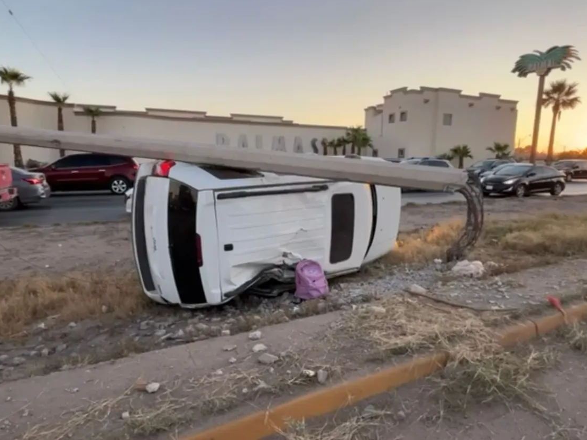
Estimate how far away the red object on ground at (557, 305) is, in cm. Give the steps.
Edges: (547, 298), (565, 313)
Actual span ≈ 24.2 cm
Apparent span = √((565 − 547)² + (313 − 298)²) = 23 px
Focal length ≈ 420 px
Distance from the camera = focal length × actual span ÷ apparent span = 420 × 24.2 ÷ 23 = 441.9 cm
